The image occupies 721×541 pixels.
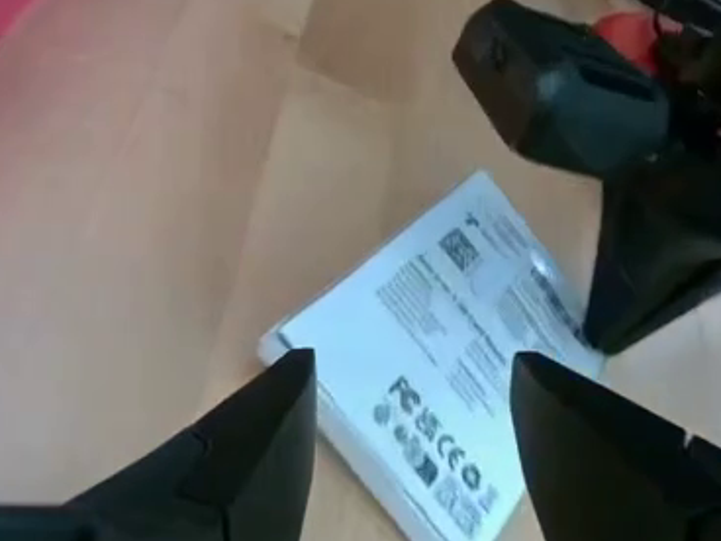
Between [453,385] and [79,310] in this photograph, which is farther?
[453,385]

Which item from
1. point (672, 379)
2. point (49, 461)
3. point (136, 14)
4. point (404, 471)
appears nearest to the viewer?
point (49, 461)

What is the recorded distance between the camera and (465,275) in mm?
213

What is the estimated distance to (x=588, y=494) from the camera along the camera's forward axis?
7.4cm

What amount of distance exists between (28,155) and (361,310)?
0.347ft

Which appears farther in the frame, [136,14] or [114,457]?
[136,14]

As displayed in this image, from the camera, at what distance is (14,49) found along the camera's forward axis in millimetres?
191

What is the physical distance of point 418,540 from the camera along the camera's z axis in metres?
0.175

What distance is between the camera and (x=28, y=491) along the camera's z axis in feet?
0.465

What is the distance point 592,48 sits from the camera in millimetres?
168

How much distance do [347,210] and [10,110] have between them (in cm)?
11.0

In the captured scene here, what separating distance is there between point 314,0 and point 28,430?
202 mm

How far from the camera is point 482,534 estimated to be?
175mm

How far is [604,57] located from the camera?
0.538ft

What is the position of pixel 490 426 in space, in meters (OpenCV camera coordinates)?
(0.039, 0.047, 0.192)

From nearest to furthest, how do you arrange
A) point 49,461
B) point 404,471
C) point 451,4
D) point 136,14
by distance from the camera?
point 49,461 < point 404,471 < point 136,14 < point 451,4

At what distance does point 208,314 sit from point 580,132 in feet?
0.361

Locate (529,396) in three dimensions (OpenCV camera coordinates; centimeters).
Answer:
(2.4, 1.8, 9.2)

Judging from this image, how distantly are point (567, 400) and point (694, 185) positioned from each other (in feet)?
0.397

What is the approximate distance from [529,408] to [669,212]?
0.116m

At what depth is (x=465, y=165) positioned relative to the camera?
0.863 ft

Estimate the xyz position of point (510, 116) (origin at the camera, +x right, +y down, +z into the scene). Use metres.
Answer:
(0.035, -0.036, 0.150)
